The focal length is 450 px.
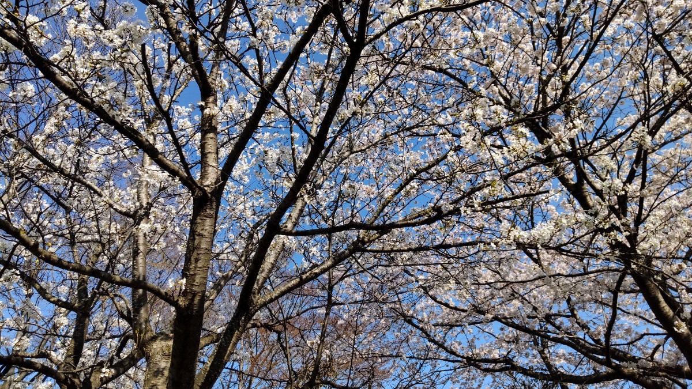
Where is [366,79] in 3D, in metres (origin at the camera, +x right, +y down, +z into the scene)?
(0.17, -0.95, 3.69)

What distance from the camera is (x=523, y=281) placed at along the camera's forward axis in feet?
16.8

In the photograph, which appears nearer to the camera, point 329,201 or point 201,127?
point 201,127

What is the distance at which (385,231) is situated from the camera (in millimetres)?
3467

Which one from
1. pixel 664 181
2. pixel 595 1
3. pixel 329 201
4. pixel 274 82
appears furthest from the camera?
pixel 664 181

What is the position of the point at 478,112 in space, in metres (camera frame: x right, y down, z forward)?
(0.95, -0.58, 3.19)

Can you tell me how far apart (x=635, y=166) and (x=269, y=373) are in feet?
24.7

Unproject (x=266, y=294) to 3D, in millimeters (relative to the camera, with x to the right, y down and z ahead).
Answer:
(-709, 890, 3969)

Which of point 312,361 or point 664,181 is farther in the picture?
point 664,181

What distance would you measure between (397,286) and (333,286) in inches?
28.1

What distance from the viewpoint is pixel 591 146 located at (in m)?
4.11

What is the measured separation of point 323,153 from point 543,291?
4.27 meters

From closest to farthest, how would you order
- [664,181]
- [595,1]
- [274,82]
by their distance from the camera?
1. [274,82]
2. [595,1]
3. [664,181]

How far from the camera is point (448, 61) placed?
4.89m

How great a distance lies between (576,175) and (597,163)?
1.89 m

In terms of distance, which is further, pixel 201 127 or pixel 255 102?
pixel 255 102

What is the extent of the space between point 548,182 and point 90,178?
589cm

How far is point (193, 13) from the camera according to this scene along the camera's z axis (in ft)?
9.69

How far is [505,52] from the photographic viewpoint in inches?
228

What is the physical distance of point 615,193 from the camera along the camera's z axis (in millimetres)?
3844

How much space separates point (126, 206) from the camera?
545 centimetres

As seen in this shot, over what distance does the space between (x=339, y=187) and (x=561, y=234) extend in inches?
86.0

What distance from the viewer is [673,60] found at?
4328 mm
